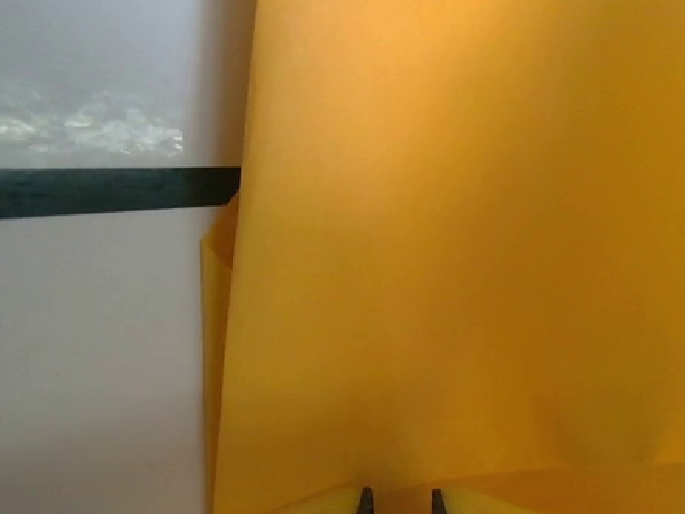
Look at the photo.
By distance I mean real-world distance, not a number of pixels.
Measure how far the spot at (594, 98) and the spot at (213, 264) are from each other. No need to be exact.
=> The distance of the spot at (594, 98) from the spot at (213, 264) is about 0.06 m.
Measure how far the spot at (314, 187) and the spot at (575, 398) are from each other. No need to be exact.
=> The distance of the spot at (314, 187) from the spot at (575, 398) is about 0.05 m.
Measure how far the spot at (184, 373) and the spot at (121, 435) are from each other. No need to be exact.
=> The distance of the spot at (184, 373) from the spot at (121, 435) is about 0.01 m.
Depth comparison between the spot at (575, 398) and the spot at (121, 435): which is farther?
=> Measured from the camera, the farther of the spot at (575, 398) and the spot at (121, 435) is the spot at (575, 398).
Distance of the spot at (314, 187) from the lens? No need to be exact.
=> The depth at the spot at (314, 187) is 0.07 m.
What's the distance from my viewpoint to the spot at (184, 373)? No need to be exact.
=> The spot at (184, 373) is at a depth of 0.07 m.
